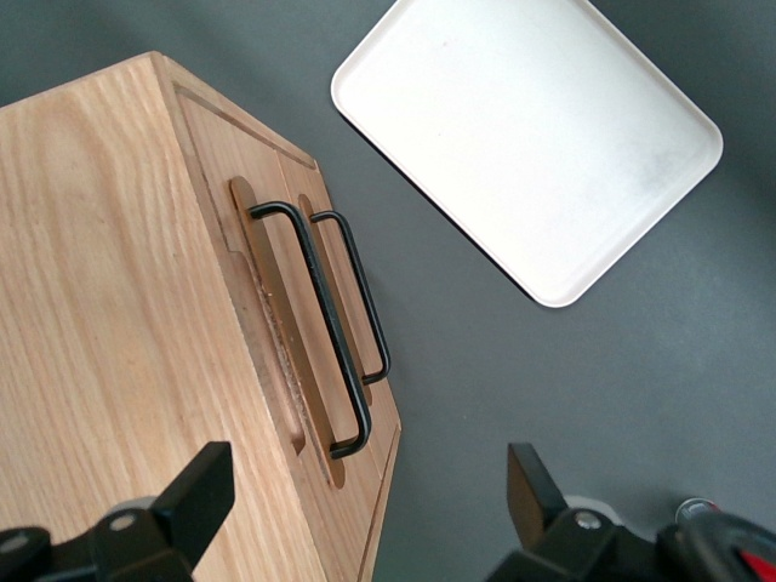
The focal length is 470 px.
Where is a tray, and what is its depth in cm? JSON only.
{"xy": [521, 112], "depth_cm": 52.4}
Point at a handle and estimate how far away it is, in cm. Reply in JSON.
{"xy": [341, 449], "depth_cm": 29.6}
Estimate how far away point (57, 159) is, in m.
0.238
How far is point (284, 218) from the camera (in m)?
0.354
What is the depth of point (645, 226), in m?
0.525
